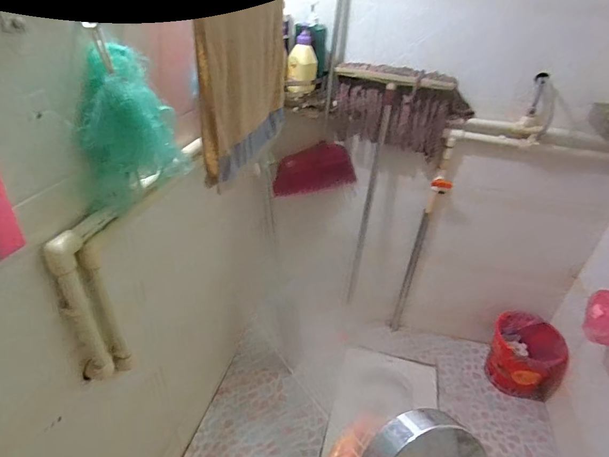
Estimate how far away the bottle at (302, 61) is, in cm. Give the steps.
Opposite edges: (305, 29), (303, 93)
Physical size ~ 19.7 cm
Size in the image = sqrt((305 - 303)**2 + (93 - 29)**2) = 64 px
Focal length ~ 380 px
Depth = focal length * physical size / size in the image = 380 * 19.7 / 64 = 117.0 cm
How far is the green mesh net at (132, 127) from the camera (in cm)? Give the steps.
Opposite edges: (91, 45), (132, 205)
Physical size ~ 26.5 cm
Size in the image = sqrt((132 - 91)**2 + (205 - 45)**2) = 165 px
Depth = focal length * physical size / size in the image = 380 * 26.5 / 165 = 61.0 cm
